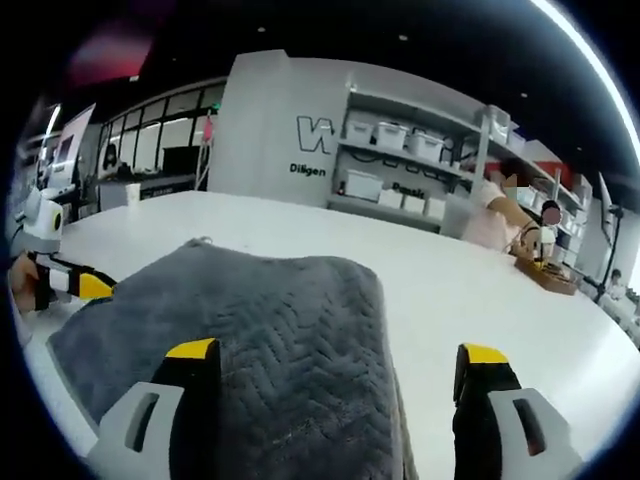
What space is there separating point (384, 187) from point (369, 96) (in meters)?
1.147

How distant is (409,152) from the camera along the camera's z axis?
74.92 inches

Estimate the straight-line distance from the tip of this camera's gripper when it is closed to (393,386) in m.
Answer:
0.067

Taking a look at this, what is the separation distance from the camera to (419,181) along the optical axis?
2.433 meters

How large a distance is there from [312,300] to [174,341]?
152mm

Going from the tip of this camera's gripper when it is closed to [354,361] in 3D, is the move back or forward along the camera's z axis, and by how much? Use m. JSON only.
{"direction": "forward", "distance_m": 0.031}

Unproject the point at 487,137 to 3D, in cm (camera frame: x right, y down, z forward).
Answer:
(166.4, -119.9, 157.9)

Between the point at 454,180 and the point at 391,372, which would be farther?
the point at 454,180

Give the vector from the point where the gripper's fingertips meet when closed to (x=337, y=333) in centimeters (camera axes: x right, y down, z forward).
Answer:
(-0.6, 2.5, 6.2)

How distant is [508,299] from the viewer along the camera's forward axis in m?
0.375

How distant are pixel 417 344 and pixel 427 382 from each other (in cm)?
6.0

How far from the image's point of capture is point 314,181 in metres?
2.533

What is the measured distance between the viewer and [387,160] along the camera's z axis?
237.8 centimetres

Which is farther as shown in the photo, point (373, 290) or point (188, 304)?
point (373, 290)

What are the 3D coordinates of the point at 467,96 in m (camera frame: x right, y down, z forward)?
(1.918, -2.170, 1.947)

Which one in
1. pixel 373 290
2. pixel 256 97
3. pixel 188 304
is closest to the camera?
pixel 188 304

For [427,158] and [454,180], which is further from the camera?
[454,180]

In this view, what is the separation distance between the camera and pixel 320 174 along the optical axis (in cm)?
250.0

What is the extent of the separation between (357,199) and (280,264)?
1.889 m

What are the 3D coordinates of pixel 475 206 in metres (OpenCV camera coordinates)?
(0.845, -0.252, 1.028)

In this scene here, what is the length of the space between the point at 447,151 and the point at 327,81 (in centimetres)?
179.3

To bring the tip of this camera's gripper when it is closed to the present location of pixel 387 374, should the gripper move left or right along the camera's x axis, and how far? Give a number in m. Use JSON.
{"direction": "right", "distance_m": 0.034}

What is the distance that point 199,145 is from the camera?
2.539 m

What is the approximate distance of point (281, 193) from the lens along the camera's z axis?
101.87 inches

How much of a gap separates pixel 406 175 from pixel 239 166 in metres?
2.127

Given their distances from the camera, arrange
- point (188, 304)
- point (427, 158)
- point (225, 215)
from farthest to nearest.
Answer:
point (427, 158) > point (225, 215) > point (188, 304)

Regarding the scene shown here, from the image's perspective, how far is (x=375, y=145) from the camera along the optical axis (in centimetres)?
177.7
